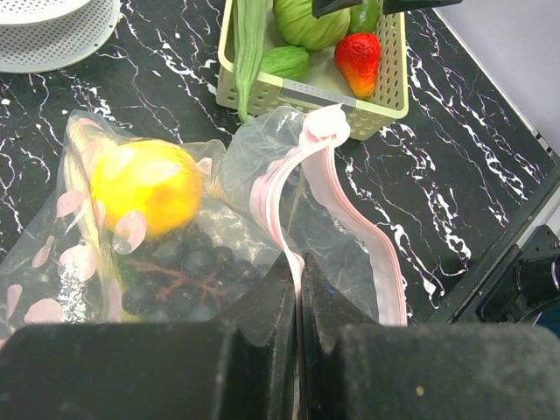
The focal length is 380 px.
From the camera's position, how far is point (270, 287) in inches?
4.03

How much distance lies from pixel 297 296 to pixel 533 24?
67.9 centimetres

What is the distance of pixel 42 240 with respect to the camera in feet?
1.095

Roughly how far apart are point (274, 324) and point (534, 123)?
2.407ft

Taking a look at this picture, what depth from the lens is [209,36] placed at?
461 mm

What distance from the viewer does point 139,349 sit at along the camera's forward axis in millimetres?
33

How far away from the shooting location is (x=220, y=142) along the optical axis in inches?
16.53

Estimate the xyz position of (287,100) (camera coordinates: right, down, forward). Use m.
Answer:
(0.009, -0.114, 0.394)

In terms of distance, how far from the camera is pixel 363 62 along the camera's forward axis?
0.457 m

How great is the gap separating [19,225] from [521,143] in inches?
26.33

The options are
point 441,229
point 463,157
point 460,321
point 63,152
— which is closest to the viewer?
point 63,152

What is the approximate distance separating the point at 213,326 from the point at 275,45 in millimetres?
490

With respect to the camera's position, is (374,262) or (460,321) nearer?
(374,262)

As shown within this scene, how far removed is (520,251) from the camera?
1.655 feet

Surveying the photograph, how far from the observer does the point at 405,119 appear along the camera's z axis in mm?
518

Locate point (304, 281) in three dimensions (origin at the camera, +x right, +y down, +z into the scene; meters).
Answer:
(0.007, 0.020, 0.108)

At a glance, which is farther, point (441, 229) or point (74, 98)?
point (441, 229)
